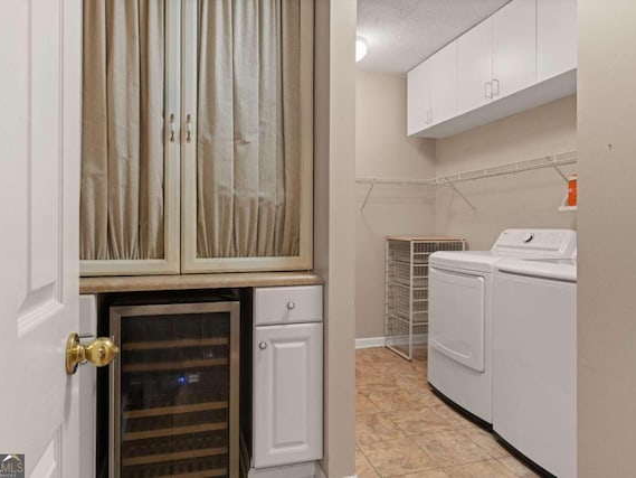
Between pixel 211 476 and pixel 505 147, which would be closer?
pixel 211 476

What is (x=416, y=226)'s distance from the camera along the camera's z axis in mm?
4005

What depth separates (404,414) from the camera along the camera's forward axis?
2517 millimetres

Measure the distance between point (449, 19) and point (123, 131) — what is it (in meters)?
2.33

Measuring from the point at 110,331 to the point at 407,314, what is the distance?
2825mm

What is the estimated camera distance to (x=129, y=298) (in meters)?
1.64

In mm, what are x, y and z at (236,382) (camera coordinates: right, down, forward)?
(-319, 559, 1635)

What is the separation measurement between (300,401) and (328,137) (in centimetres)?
106

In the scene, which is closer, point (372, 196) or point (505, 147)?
point (505, 147)

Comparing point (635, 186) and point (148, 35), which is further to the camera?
point (148, 35)

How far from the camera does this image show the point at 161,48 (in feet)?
5.42

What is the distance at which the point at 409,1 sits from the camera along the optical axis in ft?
8.75

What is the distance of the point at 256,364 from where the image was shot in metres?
1.64

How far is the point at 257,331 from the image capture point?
5.38 ft

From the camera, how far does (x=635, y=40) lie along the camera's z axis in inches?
47.6

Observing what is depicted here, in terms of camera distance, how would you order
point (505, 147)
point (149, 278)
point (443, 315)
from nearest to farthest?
point (149, 278) < point (443, 315) < point (505, 147)

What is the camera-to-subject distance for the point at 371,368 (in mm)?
3334

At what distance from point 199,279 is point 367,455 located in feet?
4.02

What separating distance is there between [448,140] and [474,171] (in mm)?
557

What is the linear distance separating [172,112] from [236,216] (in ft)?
1.59

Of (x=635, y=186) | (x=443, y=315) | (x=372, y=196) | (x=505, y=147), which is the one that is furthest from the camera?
(x=372, y=196)

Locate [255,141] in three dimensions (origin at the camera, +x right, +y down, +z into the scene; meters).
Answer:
(-0.26, -0.41, 1.76)

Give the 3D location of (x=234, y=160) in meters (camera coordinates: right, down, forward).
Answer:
(-0.35, -0.33, 1.75)
